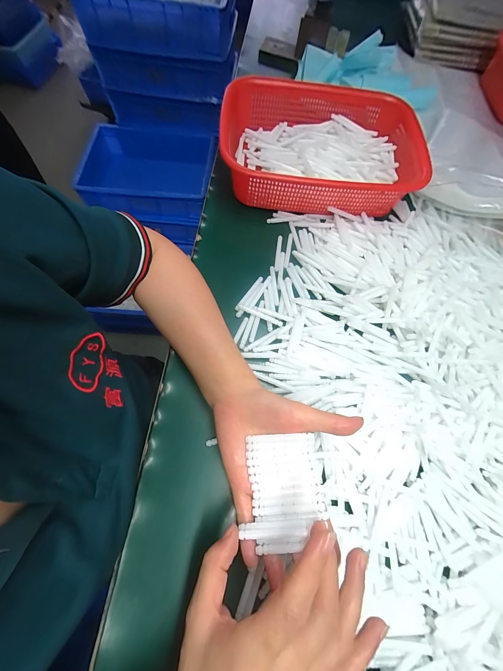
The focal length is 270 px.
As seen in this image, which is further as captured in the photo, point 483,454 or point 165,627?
point 483,454

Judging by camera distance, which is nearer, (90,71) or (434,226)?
(434,226)

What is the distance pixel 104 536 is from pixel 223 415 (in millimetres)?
131

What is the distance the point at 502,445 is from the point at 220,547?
0.312 metres

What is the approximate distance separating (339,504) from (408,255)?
328mm

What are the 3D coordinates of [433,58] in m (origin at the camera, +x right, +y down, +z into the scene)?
(0.392, -0.596, 0.582)

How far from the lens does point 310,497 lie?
223mm

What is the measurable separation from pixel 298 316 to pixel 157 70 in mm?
941

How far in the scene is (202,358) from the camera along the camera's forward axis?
269 millimetres

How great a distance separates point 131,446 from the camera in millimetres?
246

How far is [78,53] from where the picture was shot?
1.192 meters

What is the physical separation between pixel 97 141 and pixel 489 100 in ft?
3.598

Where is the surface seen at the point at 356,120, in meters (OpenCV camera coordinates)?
(0.172, -0.353, 0.444)

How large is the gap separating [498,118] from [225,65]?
70.0 centimetres

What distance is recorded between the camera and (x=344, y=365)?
317mm

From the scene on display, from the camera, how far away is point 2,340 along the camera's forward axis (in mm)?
167

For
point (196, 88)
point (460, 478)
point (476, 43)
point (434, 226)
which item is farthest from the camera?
point (196, 88)

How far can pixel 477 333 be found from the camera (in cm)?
33.3

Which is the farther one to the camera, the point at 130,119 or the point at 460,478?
the point at 130,119

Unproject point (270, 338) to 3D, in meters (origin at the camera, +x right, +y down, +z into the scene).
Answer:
(0.023, 0.003, 0.327)

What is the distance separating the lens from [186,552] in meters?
0.258

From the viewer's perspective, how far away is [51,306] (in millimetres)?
186

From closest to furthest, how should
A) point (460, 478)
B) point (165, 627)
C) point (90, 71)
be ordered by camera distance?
point (165, 627)
point (460, 478)
point (90, 71)
